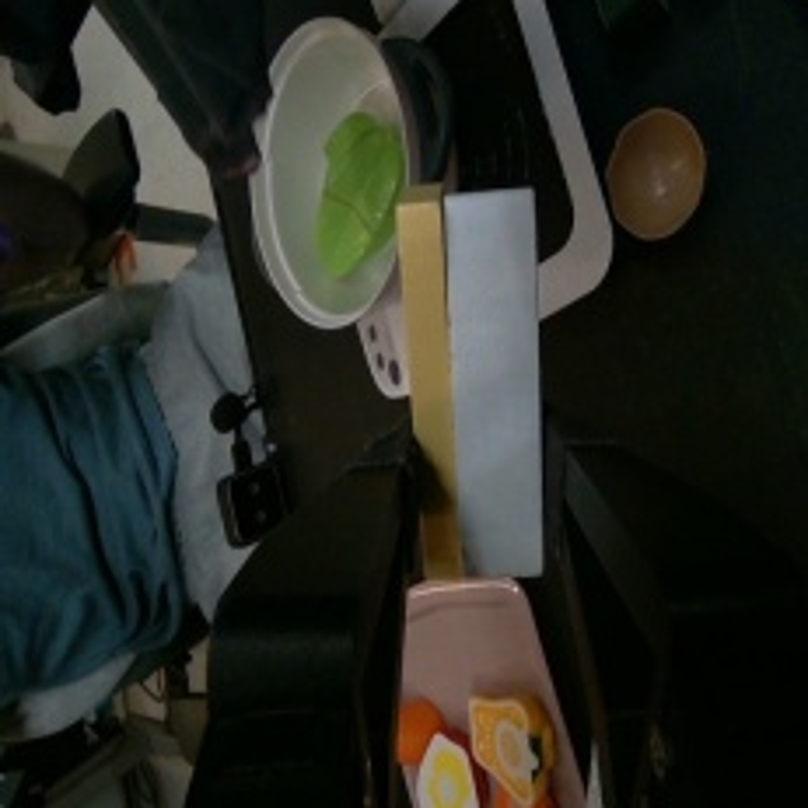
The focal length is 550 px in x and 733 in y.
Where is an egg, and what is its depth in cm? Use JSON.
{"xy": [655, 176], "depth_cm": 25.6}
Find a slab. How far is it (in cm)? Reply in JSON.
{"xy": [473, 365], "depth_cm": 12.2}
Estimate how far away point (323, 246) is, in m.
0.318
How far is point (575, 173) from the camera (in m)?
0.262
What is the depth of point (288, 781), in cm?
6.5
